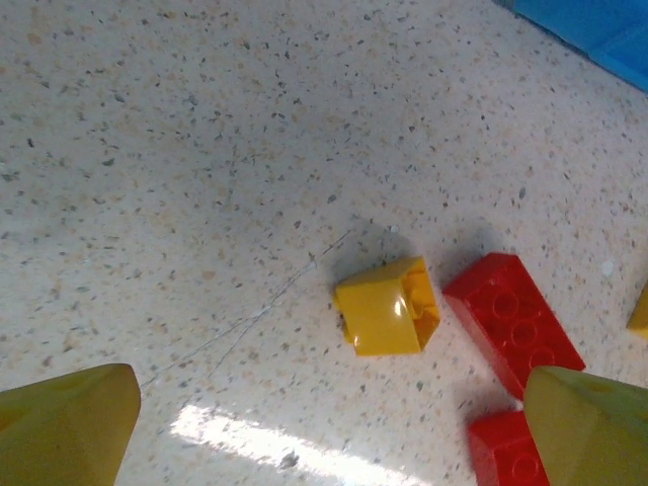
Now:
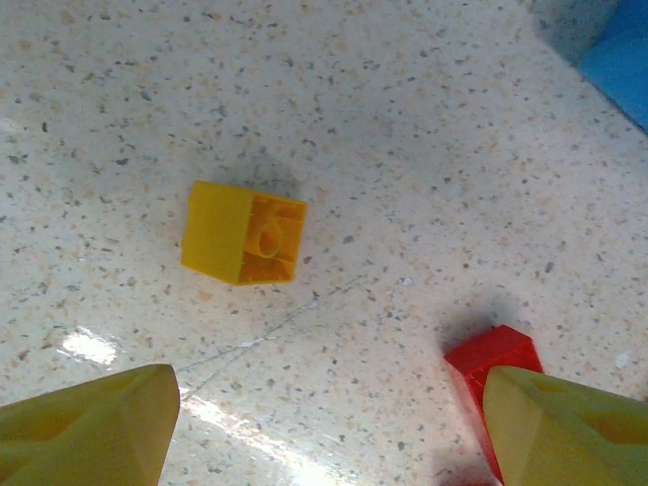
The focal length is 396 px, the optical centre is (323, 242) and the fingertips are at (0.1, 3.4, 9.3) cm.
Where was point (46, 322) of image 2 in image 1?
[63, 326]
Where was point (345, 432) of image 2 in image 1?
[365, 382]
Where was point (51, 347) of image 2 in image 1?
[72, 349]
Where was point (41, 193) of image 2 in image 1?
[37, 205]
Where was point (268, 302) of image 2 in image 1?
[269, 270]
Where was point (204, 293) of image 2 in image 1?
[206, 272]
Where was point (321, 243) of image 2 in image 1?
[307, 206]
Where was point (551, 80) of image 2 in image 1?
[488, 22]
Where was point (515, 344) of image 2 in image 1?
[505, 263]
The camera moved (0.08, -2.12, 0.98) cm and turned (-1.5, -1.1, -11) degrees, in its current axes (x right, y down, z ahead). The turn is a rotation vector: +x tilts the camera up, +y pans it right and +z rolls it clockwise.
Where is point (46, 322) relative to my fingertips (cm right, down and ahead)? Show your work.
Same point in image 1: (63, 326)
Lens distortion: small
Corrected for the turn = (63, 326) rotated by (1.5, 1.1, 11) degrees = (65, 265)
Disparity in y = 265 - 322 = -57 px
Pixels from centre = 265 - 242 = 23 px
Depth = (focal length * move down - pixels from centre * move ahead) / disparity = (396 * (-2.12) - 23 * 0.98) / (-57) = (-839.52 - 22.54) / (-57) = -862.06 / (-57) = 15.1 cm
Right of the camera ~ -10.8 cm
Down from the camera ~ 3.1 cm
Offset = (right, down, depth) - fingertips = (-10.8, 3.1, 15.1) - (0.1, 3.4, 9.3) = (-10.9, -0.3, 5.8) cm
If I closed now, would that point be between the fingertips? no
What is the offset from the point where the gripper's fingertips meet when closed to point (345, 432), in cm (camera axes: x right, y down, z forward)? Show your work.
Same point in image 1: (365, 382)
Lens distortion: small
Corrected for the turn = (365, 382) rotated by (1.5, 1.1, 11) degrees = (346, 377)
Disparity in y = 377 - 432 = -55 px
Pixels from centre = 377 - 242 = 135 px
Depth = (focal length * move down - pixels from centre * move ahead) / disparity = (396 * (-2.12) - 135 * 0.98) / (-55) = (-839.52 - 132.3) / (-55) = -971.82 / (-55) = 17.7 cm
Right of the camera = (x - centre x) * depth / focal length = (345 - 323) * 17.7 / 396 = 1.0 cm
Down from the camera = (y - centre y) * depth / focal length = (432 - 242) * 17.7 / 396 = 8.5 cm
Offset = (right, down, depth) - fingertips = (1.0, 8.5, 17.7) - (0.1, 3.4, 9.3) = (0.9, 5.1, 8.4) cm
If I closed now, would that point be between the fingertips? no
